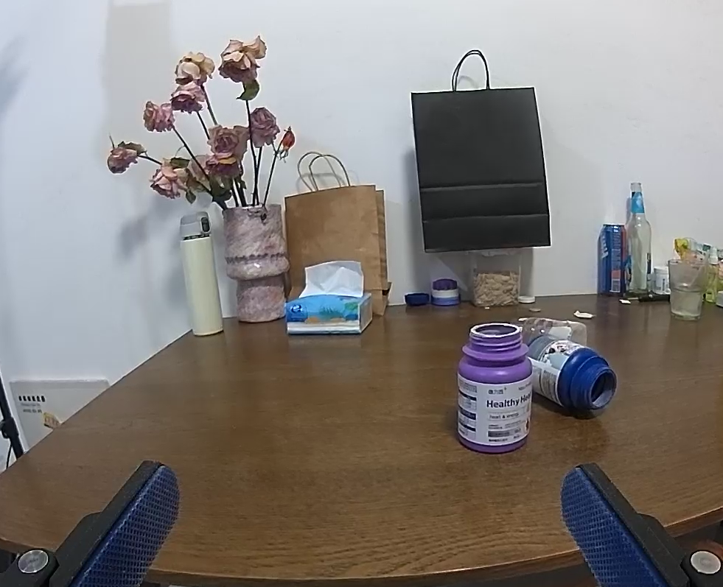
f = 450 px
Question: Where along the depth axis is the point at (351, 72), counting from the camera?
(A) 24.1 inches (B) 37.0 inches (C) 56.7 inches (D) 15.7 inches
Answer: B

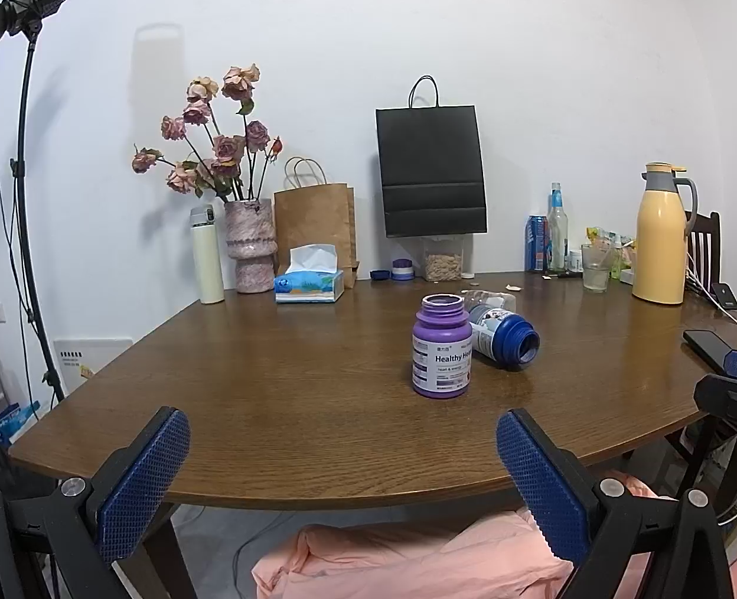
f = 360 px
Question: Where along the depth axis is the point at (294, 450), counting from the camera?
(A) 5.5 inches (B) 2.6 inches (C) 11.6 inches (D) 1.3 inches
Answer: C

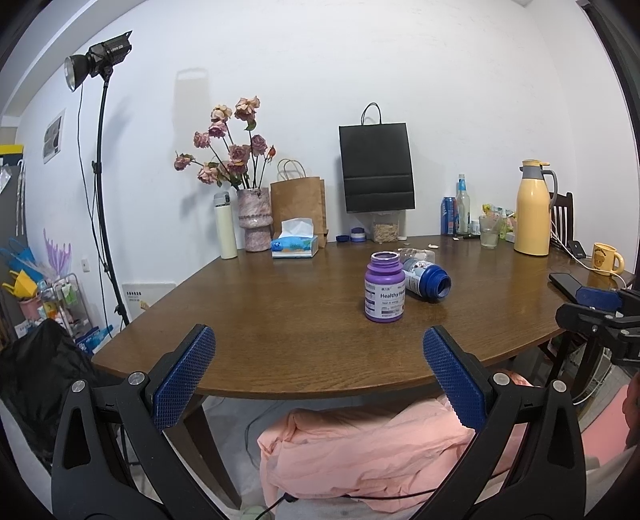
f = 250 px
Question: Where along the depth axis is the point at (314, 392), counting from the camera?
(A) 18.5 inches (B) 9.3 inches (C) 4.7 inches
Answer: B

